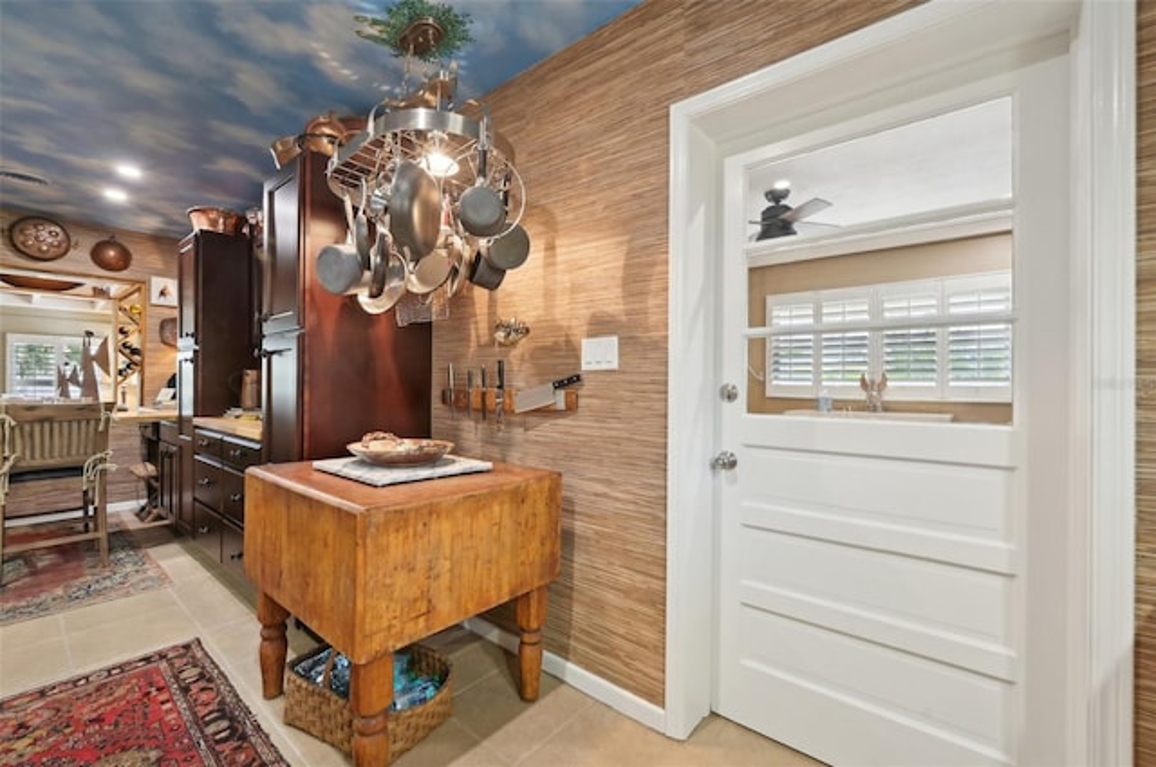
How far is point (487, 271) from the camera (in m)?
1.74
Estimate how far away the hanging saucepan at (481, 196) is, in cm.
140.2
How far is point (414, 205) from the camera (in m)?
1.30
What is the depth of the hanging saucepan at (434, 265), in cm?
168.3
